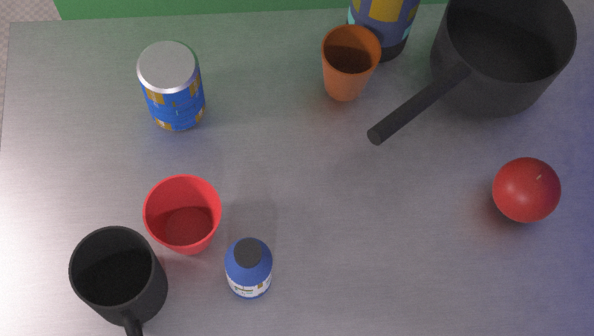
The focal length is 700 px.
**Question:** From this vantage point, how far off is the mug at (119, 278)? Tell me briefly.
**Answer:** It's roughly 83.5 cm from the lens.

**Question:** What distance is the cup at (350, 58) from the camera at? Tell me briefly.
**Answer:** Approximately 94.0 cm.

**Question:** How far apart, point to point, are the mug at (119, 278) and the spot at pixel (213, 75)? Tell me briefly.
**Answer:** Around 30.1 cm, point to point.

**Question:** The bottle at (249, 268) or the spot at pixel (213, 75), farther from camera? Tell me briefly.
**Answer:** The farther one is the spot at pixel (213, 75).

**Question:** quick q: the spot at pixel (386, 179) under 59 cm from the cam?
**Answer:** No

